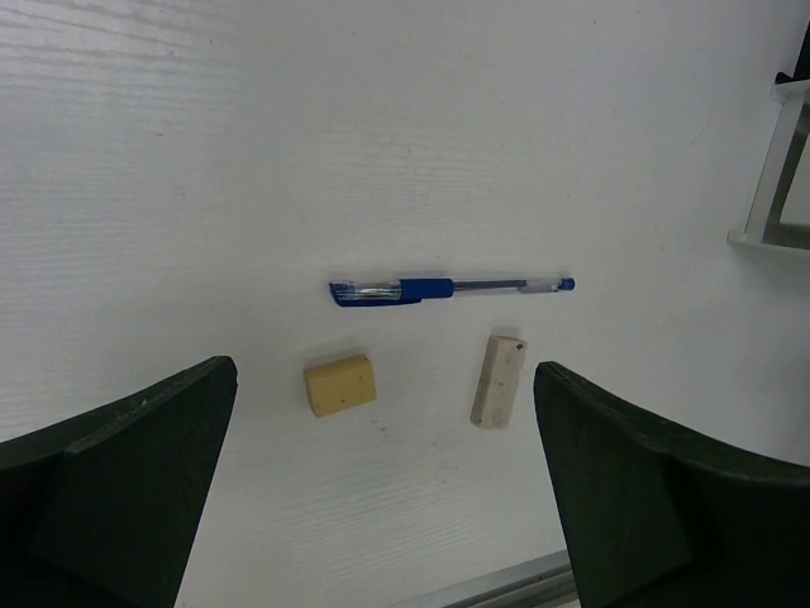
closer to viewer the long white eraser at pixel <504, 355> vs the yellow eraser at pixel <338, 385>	the yellow eraser
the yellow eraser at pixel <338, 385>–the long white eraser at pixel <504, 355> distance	3.8 inches
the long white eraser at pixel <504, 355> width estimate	0.9 inches
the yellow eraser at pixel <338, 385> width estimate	1.2 inches
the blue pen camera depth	9.7 inches
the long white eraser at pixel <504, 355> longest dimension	2.2 inches
